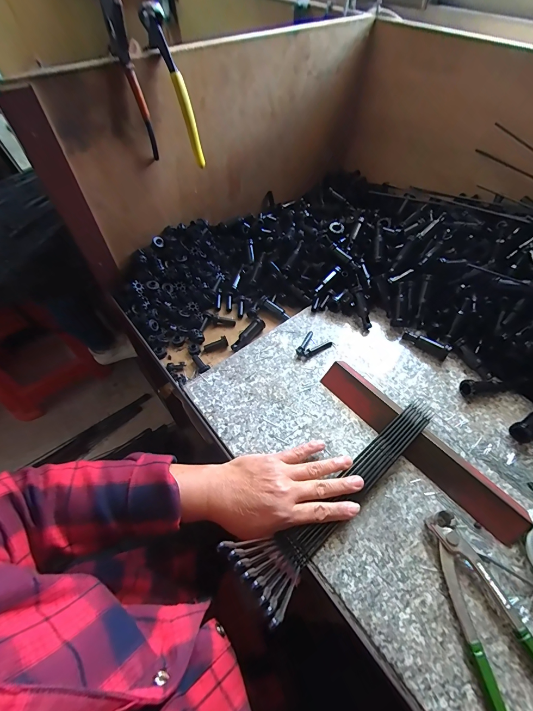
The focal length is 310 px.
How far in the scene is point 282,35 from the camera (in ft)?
1.549

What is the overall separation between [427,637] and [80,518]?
342 millimetres

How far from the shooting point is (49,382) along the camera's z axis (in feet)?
4.502

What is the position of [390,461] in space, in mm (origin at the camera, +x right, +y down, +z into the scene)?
(142, 121, 357)

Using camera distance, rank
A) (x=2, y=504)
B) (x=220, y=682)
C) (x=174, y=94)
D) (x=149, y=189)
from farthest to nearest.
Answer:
1. (x=149, y=189)
2. (x=174, y=94)
3. (x=2, y=504)
4. (x=220, y=682)

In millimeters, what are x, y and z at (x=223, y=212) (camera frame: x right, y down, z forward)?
(-85, -279, 612)

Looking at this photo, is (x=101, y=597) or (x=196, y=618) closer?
(x=101, y=597)

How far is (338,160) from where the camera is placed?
0.691m

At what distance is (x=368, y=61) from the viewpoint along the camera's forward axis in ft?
1.897

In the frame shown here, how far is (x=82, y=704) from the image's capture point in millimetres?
168

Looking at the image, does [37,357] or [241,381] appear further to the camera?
[37,357]

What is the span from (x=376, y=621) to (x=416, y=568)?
2.52 inches

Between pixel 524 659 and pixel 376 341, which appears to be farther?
pixel 376 341

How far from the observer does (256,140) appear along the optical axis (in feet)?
1.820

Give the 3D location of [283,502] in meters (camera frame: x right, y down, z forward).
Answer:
(0.017, 0.147, 0.312)

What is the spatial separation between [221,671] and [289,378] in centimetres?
30.1

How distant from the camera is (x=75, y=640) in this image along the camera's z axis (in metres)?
0.211

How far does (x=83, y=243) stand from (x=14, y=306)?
0.540 meters

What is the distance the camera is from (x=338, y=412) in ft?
1.345

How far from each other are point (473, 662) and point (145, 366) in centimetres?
103.7

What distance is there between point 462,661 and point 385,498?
5.42 inches

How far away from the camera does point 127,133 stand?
0.408m

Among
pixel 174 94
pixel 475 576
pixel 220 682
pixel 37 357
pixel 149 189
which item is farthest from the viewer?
pixel 37 357
